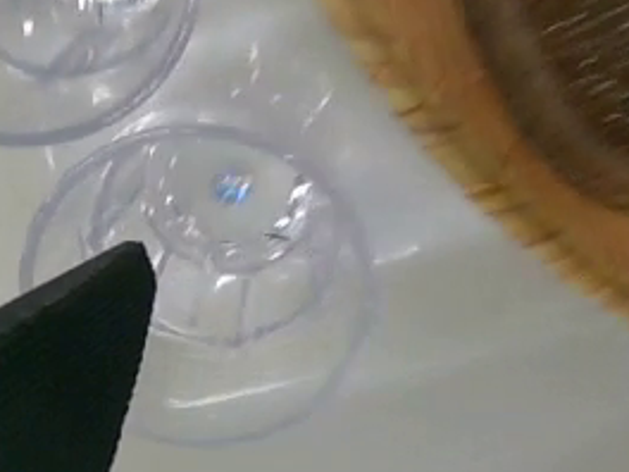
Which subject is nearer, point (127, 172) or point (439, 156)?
point (439, 156)

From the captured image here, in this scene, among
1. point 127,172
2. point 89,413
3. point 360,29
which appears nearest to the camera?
point 89,413

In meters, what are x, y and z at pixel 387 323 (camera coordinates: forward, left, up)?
(0.336, -0.026, -0.030)

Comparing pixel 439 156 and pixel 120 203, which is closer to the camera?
pixel 439 156

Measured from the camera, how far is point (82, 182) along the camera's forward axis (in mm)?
316

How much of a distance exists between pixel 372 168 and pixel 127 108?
82 millimetres

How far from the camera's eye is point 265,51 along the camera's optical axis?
0.981 ft

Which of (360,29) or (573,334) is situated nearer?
(360,29)

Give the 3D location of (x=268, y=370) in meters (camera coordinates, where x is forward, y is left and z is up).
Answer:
(0.343, 0.015, -0.047)

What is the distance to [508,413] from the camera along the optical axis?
0.350m

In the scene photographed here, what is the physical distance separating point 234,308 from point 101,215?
0.180 ft

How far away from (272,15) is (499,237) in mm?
108

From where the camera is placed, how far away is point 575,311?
0.334 meters

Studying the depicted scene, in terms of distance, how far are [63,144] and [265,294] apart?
0.084 metres

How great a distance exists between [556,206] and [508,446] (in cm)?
11.7

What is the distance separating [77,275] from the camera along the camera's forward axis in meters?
0.132

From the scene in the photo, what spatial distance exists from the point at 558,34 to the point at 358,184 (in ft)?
0.276

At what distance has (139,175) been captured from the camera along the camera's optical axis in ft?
1.034

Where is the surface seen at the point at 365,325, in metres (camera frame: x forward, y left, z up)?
(0.336, -0.019, -0.031)

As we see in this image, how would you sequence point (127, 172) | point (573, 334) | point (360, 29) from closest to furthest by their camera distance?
point (360, 29) < point (127, 172) < point (573, 334)

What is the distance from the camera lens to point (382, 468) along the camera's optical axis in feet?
1.176

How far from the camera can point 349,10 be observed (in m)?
0.257

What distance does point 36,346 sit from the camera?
0.367 ft
